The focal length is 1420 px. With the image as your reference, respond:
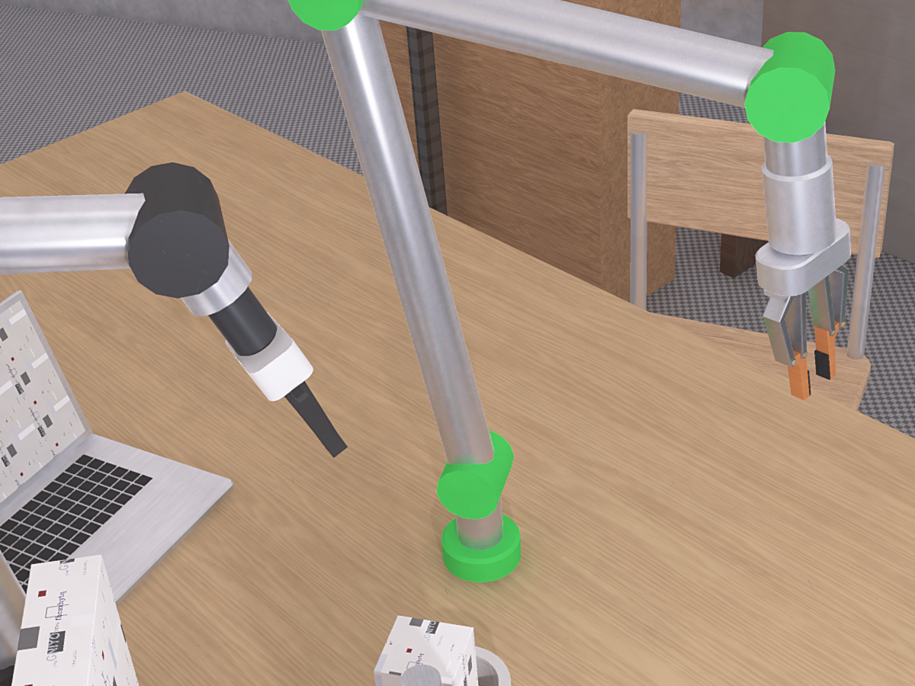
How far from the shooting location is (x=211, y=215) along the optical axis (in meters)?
1.139

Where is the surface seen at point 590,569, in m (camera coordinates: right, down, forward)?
(0.147, 0.251, 1.564)

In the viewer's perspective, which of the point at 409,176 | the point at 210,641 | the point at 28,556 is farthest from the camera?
the point at 28,556

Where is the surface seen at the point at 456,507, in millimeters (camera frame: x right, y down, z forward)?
(-1, 175, 1509)

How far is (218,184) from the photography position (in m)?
2.380

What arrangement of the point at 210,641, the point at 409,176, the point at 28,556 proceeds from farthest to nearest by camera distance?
1. the point at 28,556
2. the point at 210,641
3. the point at 409,176

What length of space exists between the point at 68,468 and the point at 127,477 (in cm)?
8.3

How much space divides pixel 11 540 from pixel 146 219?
682mm

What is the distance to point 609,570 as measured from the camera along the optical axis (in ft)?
5.122

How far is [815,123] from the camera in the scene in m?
1.146

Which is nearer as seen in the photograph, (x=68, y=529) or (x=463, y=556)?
(x=463, y=556)

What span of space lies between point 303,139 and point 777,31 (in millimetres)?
1477

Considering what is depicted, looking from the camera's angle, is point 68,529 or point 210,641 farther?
point 68,529

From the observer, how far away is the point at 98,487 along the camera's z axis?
1.720 metres

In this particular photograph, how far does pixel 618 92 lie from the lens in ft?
9.904

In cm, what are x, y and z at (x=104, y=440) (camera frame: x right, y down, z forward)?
(-44.8, 12.4, 179.8)

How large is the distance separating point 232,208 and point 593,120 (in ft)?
3.290

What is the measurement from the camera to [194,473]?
1.731 metres

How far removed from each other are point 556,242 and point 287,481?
1682 mm

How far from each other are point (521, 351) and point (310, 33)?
3.156 metres

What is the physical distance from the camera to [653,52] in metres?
1.166

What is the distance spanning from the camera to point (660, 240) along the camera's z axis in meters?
3.342

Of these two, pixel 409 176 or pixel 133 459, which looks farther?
pixel 133 459
